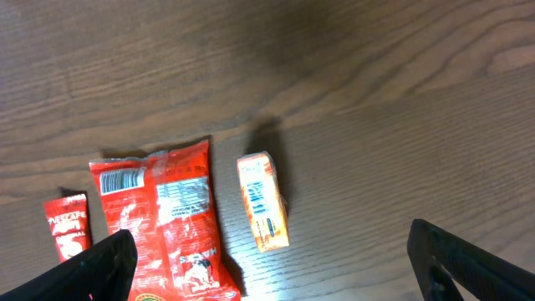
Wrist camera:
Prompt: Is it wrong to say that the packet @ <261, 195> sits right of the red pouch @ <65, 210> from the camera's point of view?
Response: no

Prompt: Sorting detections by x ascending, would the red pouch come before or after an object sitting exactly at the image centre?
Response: before

